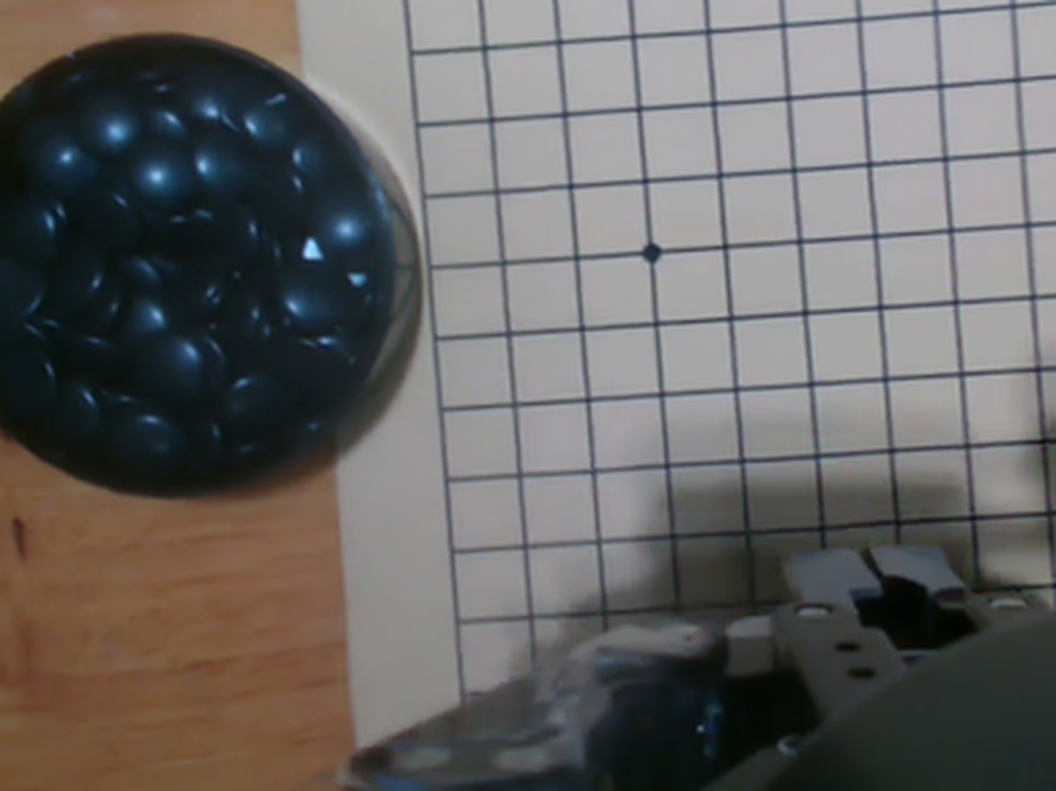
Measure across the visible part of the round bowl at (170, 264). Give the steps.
Actual size ≈ 13.0 cm
Edges: (11, 435), (325, 104)
Size in the image = √((325 - 11)² + (435 - 104)²) = 456 px
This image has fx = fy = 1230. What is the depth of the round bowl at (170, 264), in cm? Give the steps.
Depth = focal length × actual size / size in the image = 1230 × 13.0 / 456 = 35.1 cm
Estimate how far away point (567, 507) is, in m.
0.395
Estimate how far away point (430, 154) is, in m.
0.393
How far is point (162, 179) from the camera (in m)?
0.360
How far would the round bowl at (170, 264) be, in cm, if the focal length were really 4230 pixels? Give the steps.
Depth = focal length × actual size / size in the image = 4230 × 13.0 / 456 = 120.6 cm
